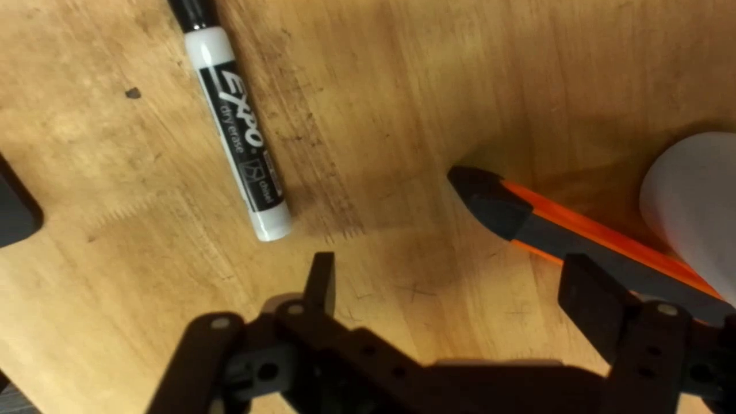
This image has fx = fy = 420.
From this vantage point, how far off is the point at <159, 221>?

Roughly 20.8 centimeters

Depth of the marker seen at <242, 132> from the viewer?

Roughly 17.6 centimeters

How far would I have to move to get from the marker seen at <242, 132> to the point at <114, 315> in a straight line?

Roughly 13.4 centimeters

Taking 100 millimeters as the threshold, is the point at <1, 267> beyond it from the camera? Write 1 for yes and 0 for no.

1

